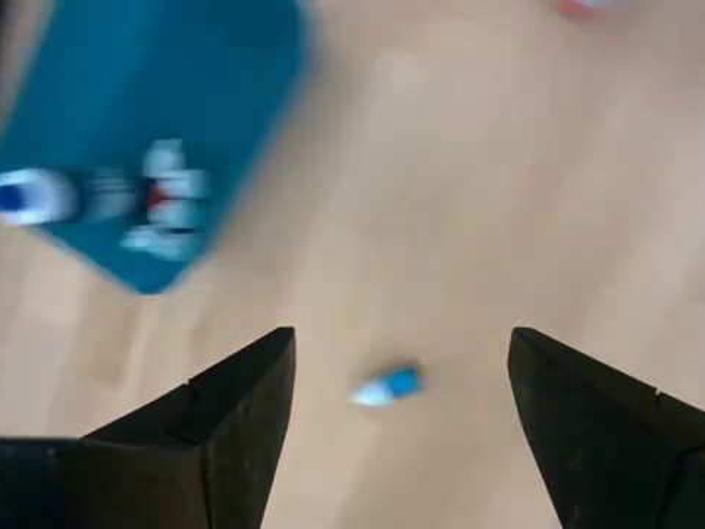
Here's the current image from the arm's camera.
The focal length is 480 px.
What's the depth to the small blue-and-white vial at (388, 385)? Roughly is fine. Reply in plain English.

The z-distance from the camera to the small blue-and-white vial at (388, 385) is 316 millimetres.

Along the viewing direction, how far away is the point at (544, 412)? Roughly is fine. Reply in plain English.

The camera is separated from the point at (544, 412) by 89 millimetres.

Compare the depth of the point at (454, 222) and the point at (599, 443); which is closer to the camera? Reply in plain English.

In this photo, of the point at (454, 222) and the point at (599, 443), the one closer to the camera is the point at (599, 443).

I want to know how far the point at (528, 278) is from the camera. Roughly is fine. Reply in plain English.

The depth of the point at (528, 278) is 315 millimetres.

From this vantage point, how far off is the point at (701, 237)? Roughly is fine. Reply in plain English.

The point at (701, 237) lies at roughly 303 millimetres from the camera.

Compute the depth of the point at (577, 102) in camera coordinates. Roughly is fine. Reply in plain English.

Seen from the camera, the point at (577, 102) lies at a depth of 296 millimetres.

